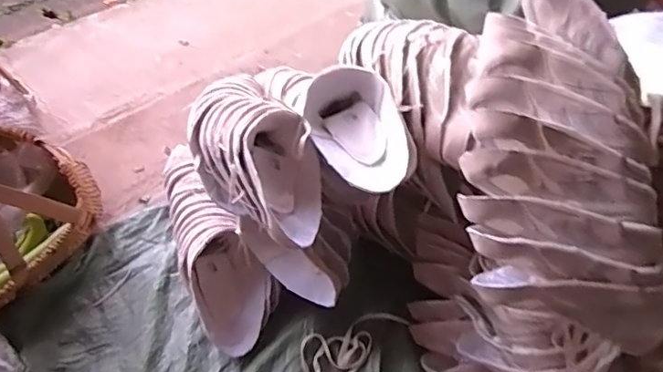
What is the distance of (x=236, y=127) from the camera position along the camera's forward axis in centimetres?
80.4

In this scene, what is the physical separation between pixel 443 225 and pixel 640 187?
1.295 feet

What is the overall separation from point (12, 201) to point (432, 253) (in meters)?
0.772

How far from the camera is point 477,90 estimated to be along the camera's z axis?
2.362 ft

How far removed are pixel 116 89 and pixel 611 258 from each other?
150.1cm

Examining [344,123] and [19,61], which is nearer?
[344,123]

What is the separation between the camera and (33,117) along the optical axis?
45.66 inches

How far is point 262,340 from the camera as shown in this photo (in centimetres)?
99.5

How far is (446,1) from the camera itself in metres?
1.308

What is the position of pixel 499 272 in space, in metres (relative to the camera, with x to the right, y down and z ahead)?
(0.229, 0.118, 0.760)

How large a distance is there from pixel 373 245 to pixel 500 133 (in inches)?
19.90

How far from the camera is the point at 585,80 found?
69.3 cm

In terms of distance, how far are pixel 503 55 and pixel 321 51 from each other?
1.238 m

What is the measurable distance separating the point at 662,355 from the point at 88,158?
1280 mm

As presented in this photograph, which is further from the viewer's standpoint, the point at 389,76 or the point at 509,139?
the point at 389,76

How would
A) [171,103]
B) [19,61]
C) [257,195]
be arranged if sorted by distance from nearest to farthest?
1. [257,195]
2. [171,103]
3. [19,61]

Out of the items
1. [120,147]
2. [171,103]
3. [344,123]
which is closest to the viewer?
[344,123]

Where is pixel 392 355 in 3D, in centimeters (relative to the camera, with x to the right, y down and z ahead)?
(10.5, 31.1, 99.0)

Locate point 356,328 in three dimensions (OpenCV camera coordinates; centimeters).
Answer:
(4.2, 27.2, 101.7)

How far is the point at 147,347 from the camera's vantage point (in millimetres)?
936

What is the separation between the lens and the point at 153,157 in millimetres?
1392

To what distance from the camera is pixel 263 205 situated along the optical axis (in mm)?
748

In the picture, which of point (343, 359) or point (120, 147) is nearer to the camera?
point (343, 359)
